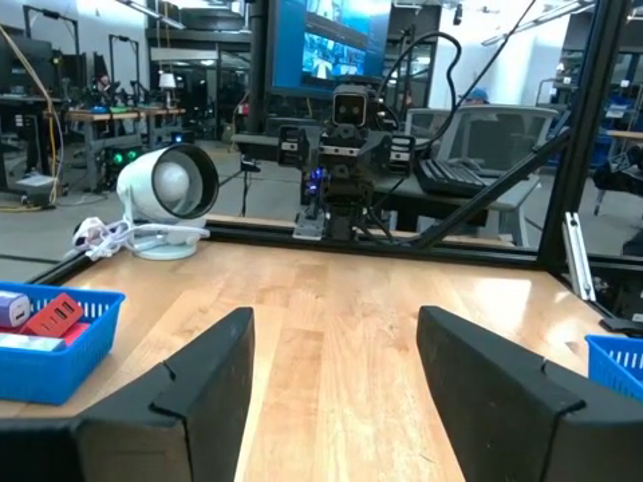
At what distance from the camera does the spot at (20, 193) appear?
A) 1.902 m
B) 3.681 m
B) 3.681 m
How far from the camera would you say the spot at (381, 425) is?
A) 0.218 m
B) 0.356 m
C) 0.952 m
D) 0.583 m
B) 0.356 m
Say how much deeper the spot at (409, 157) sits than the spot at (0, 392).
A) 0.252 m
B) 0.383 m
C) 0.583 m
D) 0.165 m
A) 0.252 m
